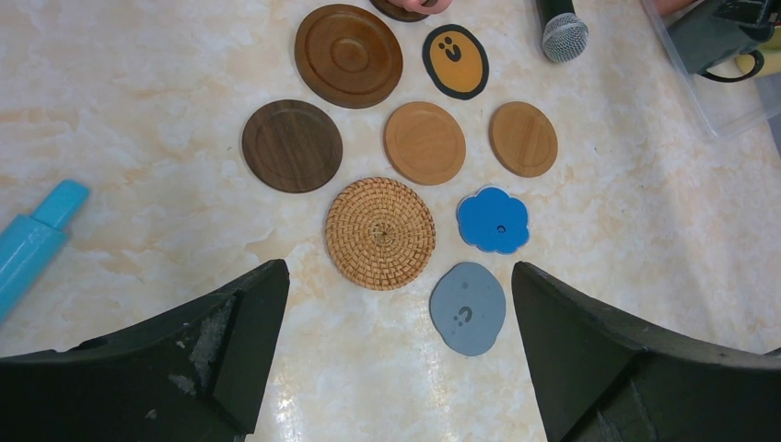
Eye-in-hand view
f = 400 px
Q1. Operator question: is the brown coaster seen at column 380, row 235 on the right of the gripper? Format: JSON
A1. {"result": false}

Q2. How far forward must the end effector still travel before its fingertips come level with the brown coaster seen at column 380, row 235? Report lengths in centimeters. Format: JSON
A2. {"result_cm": 15.1}

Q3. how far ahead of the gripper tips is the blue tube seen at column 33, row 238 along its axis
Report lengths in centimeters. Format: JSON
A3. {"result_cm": 8.2}

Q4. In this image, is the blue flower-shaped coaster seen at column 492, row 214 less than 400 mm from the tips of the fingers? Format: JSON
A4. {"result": true}

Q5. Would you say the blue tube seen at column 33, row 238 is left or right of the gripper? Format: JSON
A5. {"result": "left"}

